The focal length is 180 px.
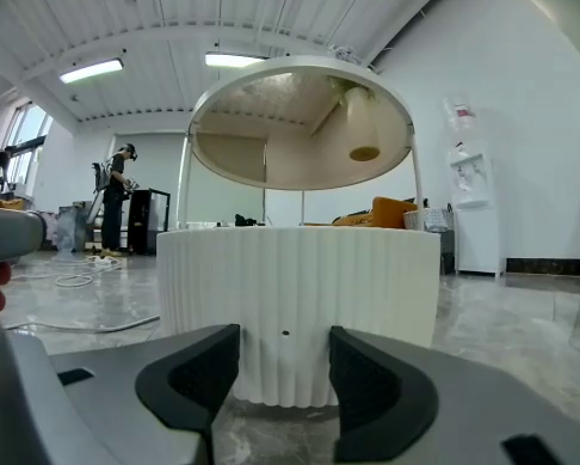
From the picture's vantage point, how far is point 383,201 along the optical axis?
1.258m

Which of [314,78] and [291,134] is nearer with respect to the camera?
[314,78]

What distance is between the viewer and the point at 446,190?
50.33 inches

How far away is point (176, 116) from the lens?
3.026 metres

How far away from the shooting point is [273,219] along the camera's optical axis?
3.580 metres

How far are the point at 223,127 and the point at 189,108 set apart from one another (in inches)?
155.03

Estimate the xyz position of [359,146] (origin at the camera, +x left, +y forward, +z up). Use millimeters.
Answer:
(-200, 475, 248)

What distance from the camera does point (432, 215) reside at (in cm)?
94.6

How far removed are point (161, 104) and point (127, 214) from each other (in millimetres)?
2289

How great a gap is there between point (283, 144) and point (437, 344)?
56.0cm

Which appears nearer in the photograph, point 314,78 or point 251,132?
point 314,78

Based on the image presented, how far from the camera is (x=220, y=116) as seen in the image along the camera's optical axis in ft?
1.081

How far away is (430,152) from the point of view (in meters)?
1.410

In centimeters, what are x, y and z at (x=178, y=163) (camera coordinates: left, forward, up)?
(226.0, 320.3, 142.7)

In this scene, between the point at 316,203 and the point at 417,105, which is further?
the point at 316,203

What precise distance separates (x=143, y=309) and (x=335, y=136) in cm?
70.3

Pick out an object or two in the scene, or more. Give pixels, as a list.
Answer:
- person [118, 200]

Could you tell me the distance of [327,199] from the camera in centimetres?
332.0
